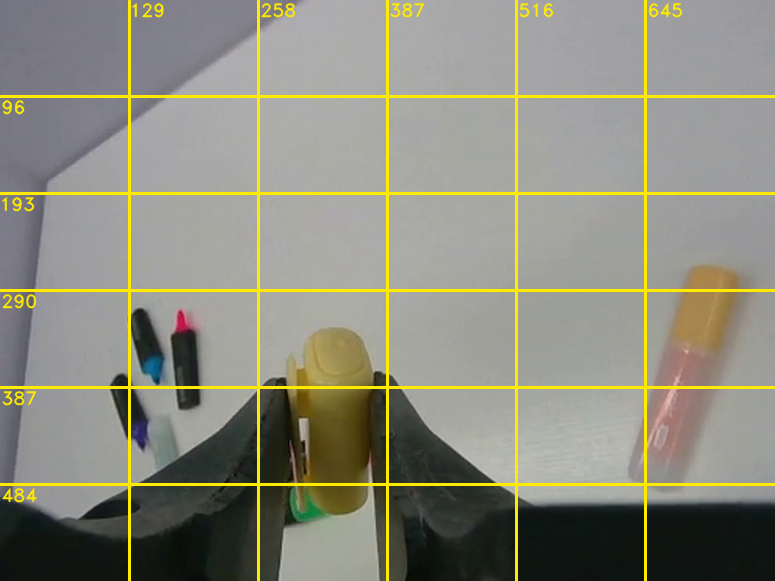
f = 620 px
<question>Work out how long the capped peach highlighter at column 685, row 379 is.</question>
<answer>Approximately 0.115 m</answer>
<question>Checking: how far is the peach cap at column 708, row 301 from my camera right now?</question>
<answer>Approximately 0.306 m</answer>
